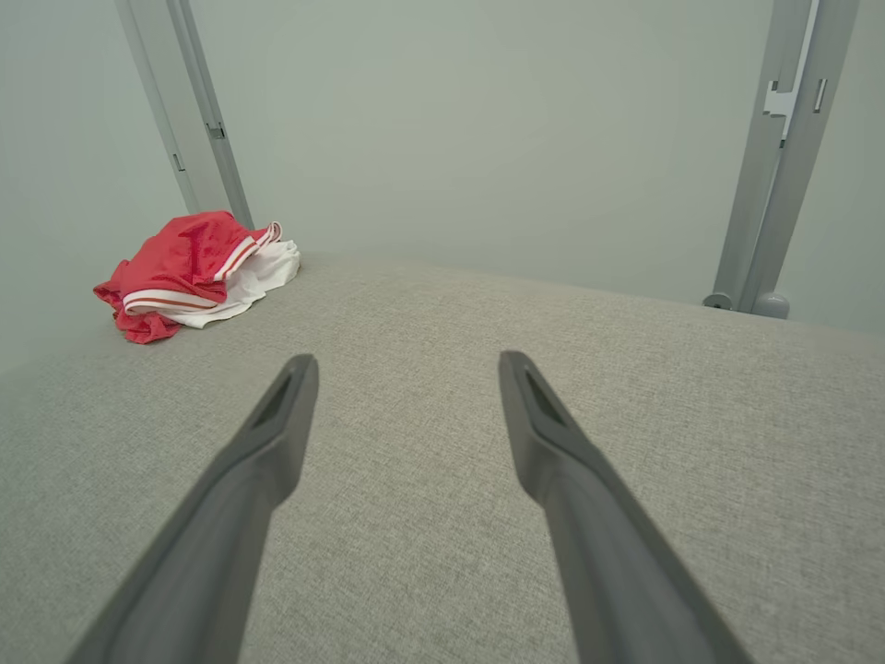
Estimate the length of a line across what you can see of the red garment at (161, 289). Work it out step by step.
Real size ≈ 16.1 cm
Edge pixels: (117, 325), (240, 225)
Apparent size = √((240 - 117)² + (325 - 225)²) = 159 px
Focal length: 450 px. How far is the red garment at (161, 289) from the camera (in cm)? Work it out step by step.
Distance = focal length × real size / apparent size = 450 × 16.1 / 159 = 45.6 cm
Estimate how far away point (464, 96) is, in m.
0.691
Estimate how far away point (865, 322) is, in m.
0.551
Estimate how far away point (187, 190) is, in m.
0.999
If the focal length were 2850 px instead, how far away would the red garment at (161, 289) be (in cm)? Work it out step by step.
Distance = focal length × real size / apparent size = 2850 × 16.1 / 159 = 288.6 cm
